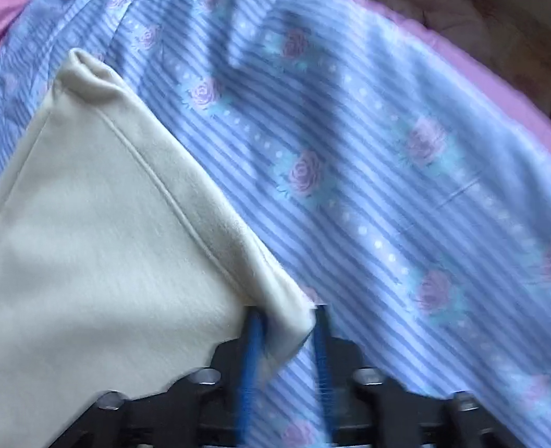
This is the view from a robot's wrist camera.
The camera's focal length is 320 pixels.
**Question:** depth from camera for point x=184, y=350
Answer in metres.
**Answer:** about 0.147 metres

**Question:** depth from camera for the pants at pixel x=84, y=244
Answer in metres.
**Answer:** about 0.174 metres

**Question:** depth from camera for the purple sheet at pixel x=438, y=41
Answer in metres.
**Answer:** about 0.231 metres

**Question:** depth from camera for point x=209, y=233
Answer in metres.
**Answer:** about 0.148 metres

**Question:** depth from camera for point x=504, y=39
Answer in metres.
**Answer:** about 0.608 metres

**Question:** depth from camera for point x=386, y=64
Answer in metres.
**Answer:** about 0.135 metres

